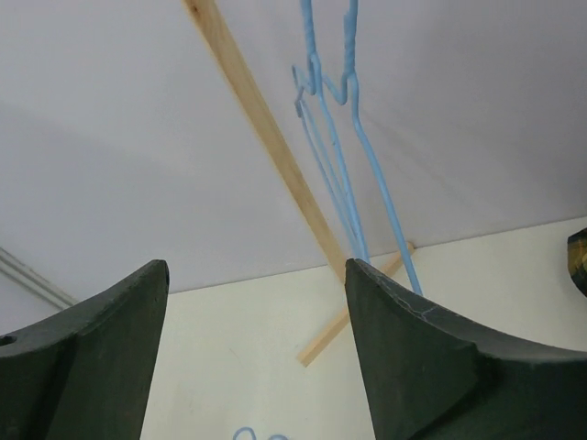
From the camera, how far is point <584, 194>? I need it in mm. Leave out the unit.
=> 605
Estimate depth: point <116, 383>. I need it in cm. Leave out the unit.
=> 9.2
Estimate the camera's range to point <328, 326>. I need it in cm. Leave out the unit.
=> 65.8
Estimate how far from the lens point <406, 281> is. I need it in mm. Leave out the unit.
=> 669
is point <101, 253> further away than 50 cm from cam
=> Yep
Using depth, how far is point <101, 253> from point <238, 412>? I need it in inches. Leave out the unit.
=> 16.2
